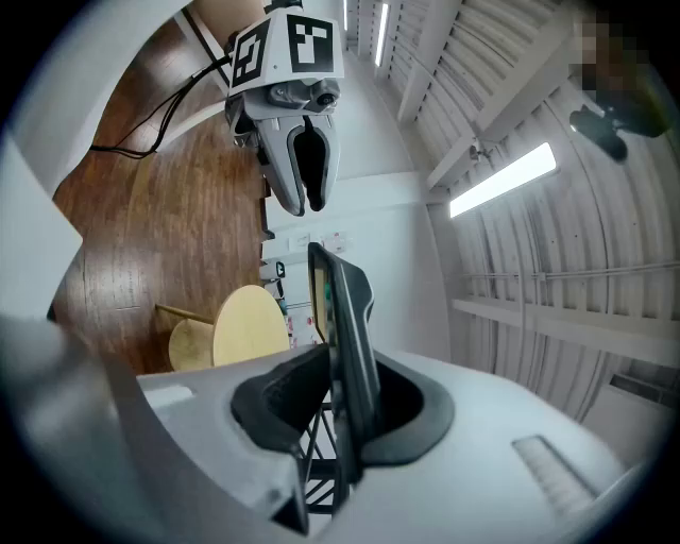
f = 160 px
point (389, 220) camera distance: 219.8 centimeters
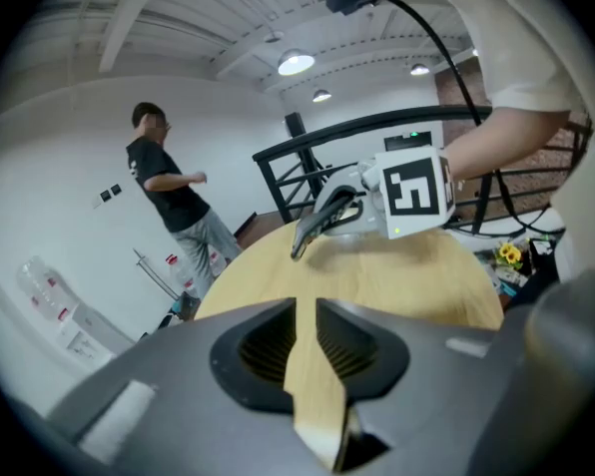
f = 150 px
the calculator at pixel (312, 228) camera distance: 21.9 centimeters
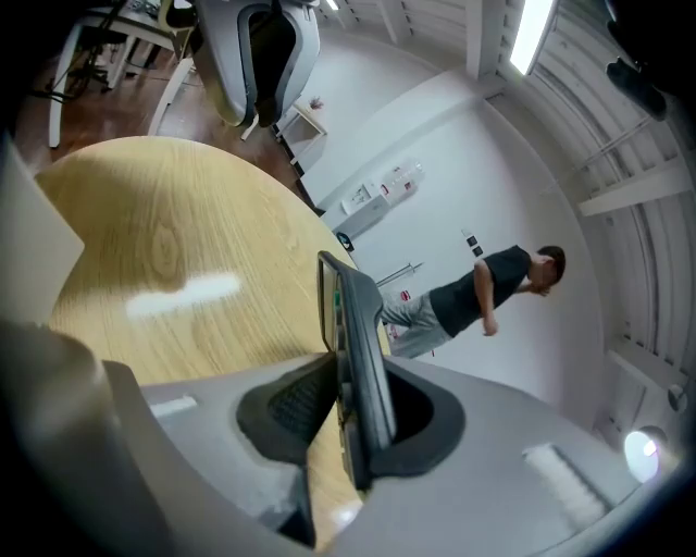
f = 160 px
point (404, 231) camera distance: 161.4 centimeters
